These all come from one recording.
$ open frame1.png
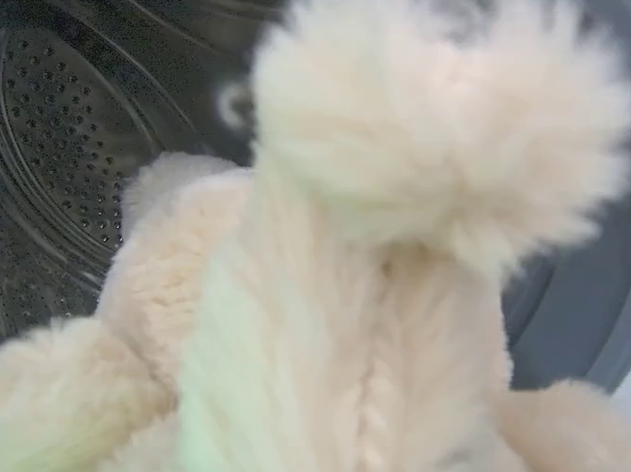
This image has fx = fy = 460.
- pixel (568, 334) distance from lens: 0.234 m.
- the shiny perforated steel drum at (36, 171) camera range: 0.492 m.
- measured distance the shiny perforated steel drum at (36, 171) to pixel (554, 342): 0.500 m.
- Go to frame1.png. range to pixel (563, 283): 0.237 m.
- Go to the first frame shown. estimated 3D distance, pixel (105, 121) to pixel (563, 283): 0.451 m.
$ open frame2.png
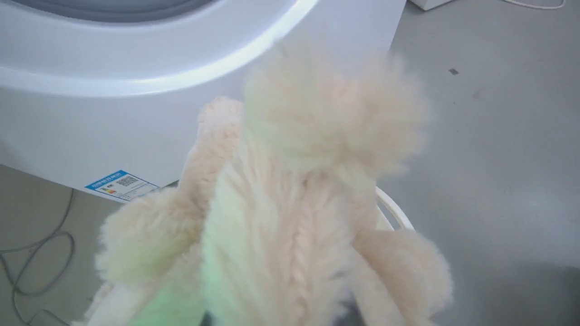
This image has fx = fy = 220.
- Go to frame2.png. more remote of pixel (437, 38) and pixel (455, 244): Pixel (437, 38).
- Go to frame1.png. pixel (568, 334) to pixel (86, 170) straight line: 0.477 m.
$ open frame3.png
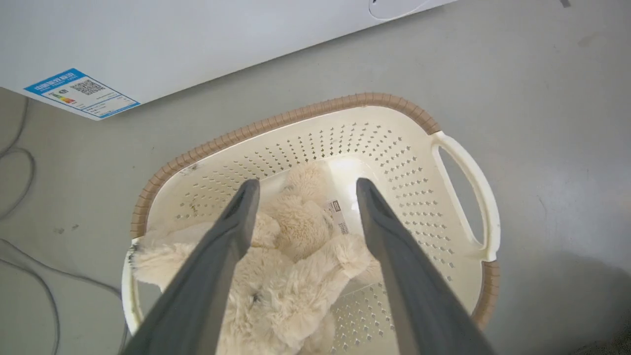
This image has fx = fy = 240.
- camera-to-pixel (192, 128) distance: 0.404 m.
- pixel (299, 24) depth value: 0.324 m.
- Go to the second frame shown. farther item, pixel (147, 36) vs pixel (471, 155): Pixel (471, 155).
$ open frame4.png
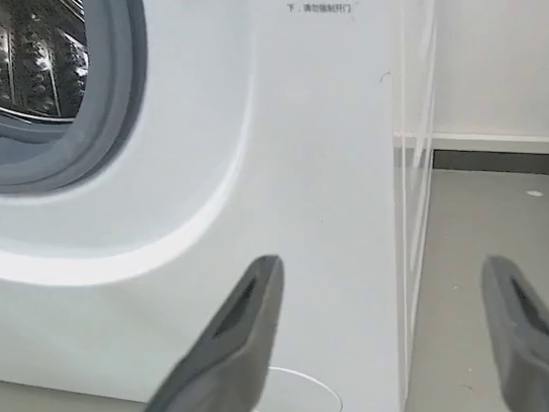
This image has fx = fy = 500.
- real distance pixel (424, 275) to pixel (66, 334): 0.450 m.
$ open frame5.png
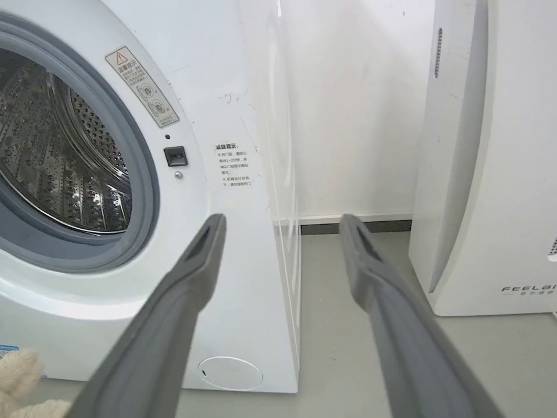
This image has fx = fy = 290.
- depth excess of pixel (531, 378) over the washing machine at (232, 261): 0.149 m.
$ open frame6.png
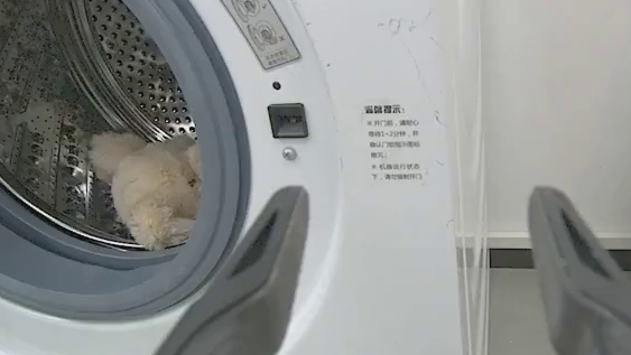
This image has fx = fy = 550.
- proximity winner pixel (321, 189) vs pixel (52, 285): Pixel (321, 189).
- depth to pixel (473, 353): 0.465 m.
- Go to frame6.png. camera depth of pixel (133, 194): 0.571 m.
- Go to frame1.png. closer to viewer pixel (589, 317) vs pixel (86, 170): Pixel (589, 317).
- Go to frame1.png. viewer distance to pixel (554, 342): 0.242 m.
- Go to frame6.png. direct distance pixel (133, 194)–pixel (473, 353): 0.354 m.
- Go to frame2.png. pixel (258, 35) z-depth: 0.298 m.
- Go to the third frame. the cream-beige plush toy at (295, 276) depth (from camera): 0.188 m.
